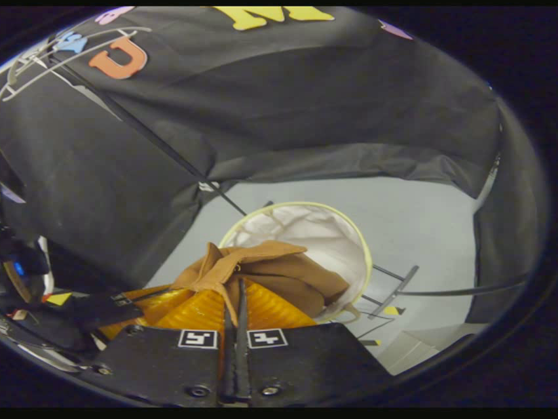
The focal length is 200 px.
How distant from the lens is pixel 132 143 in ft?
2.216

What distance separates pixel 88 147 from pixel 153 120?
397 millimetres

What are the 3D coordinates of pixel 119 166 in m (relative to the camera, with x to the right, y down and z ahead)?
(-0.791, -0.280, 0.745)

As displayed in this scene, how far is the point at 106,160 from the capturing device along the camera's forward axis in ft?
2.230

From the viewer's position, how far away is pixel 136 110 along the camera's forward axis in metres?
0.548

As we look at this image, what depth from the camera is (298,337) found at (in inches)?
2.69

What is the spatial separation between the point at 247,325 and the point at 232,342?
1.6 cm

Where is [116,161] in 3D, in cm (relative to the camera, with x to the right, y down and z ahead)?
(-78.7, -30.3, 71.6)

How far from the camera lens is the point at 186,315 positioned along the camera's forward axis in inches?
3.40

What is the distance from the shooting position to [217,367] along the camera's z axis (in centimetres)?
4.4

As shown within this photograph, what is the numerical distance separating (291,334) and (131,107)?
91.8cm

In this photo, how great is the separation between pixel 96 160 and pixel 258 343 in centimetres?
112.3

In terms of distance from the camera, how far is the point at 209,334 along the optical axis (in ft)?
0.212

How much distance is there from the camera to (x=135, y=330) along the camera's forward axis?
52mm

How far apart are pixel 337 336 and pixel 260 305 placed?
2.24 inches

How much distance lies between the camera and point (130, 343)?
4.2 cm

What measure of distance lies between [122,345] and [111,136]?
98.4cm

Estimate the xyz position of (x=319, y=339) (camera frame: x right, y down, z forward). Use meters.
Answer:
(0.023, 0.062, 0.067)
